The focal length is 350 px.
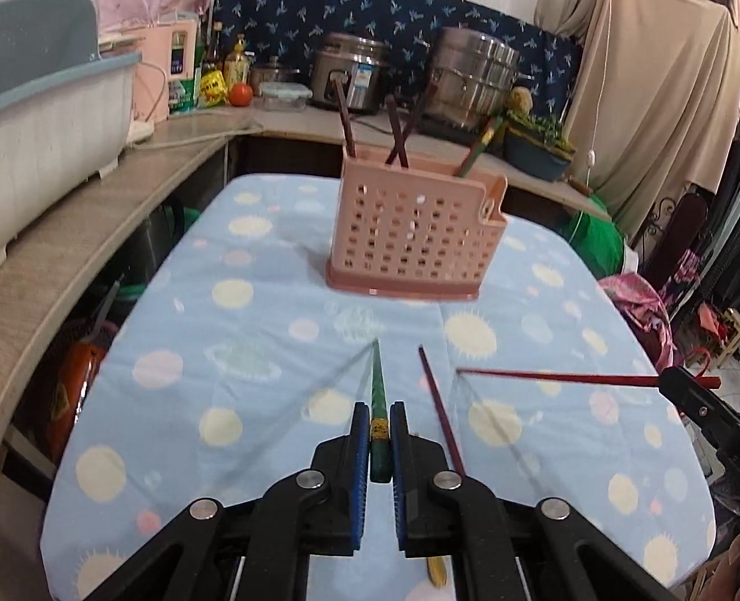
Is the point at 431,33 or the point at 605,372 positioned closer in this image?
the point at 605,372

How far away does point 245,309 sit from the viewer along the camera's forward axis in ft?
1.09

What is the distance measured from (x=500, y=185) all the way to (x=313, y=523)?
0.40 m

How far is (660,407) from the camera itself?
32.6cm

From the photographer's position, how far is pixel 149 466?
0.19 meters

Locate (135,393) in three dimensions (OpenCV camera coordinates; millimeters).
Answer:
(-196, 74, 234)

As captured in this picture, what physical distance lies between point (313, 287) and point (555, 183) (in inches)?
37.36

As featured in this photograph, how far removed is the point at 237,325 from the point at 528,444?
0.956 feet

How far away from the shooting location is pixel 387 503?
0.704 ft

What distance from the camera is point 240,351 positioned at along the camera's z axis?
0.29 meters

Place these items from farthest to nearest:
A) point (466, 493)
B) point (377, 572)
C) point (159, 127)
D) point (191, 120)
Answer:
1. point (191, 120)
2. point (159, 127)
3. point (377, 572)
4. point (466, 493)

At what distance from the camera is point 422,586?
0.556 feet

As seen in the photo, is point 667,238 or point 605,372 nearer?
point 605,372

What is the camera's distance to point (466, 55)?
31.13 inches

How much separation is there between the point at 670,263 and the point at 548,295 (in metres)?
1.26

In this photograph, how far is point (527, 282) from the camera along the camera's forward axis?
473mm

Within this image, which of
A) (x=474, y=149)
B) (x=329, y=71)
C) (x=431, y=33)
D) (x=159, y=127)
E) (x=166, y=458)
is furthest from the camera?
(x=431, y=33)

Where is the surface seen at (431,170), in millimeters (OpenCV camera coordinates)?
(66, -143, 360)

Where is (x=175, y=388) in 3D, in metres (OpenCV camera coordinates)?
(-0.161, 0.070, 0.249)

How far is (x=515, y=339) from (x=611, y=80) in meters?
1.30

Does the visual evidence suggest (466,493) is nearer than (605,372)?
Yes

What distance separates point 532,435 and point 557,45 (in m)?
1.47

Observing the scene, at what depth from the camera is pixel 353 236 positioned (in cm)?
34.4
